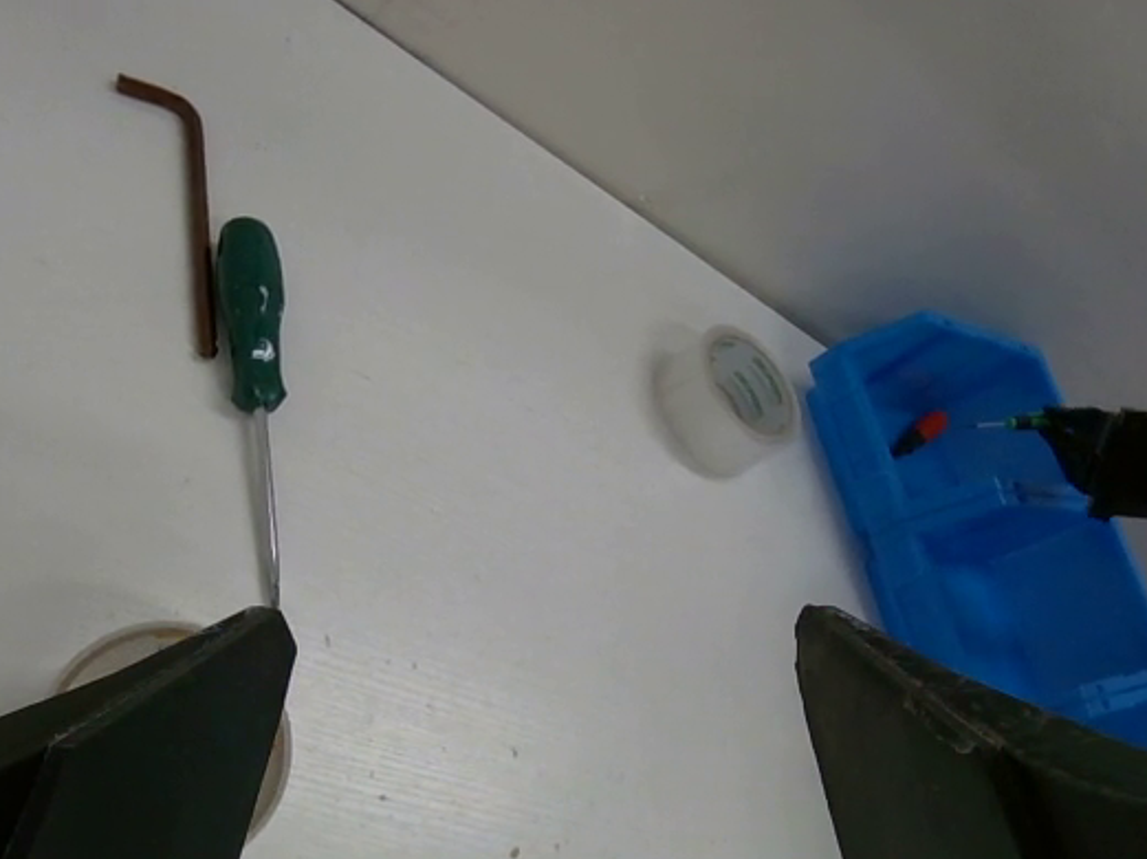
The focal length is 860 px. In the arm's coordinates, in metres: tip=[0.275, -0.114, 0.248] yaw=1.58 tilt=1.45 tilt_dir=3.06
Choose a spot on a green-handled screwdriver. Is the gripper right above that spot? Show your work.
Green-handled screwdriver: at (247, 258)
Spot straight below the gripper: (180, 842)
Gap right in the image ≈ -0.034 m, after correcting for the viewing angle (in raw pixels, the point is right of the landing spot)
Gap up in the image ≈ 0.255 m
Image right, in the arm's axes = (cos(yaw), sin(yaw)) = (cos(1.58), sin(1.58)) = (-0.009, 1.000)
Image up, in the arm's axes = (-sin(yaw), cos(yaw)) = (-1.000, -0.009)
Move = gap right × image right + gap up × image up = -0.034 × (-0.009, 1.000) + 0.255 × (-1.000, -0.009) = (-0.255, -0.036) m
Goal = tip + move = (0.275, -0.114) + (-0.255, -0.036) = (0.020, -0.150) m
Distance to move = √((-0.255)² + (-0.036)²) = 0.258 m
Lined up (within 0.02 m)? 0.258 ≥ 0.02, so no
